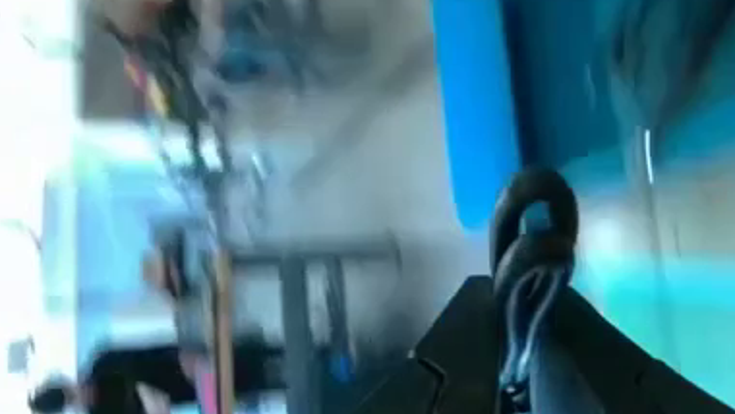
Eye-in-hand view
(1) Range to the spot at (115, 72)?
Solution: 328.9cm
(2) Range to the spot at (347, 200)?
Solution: 312.5cm
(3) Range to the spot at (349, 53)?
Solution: 326.2cm
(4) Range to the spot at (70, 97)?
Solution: 321.3cm
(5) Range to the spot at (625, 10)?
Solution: 32.8cm
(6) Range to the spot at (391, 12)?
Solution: 291.3cm
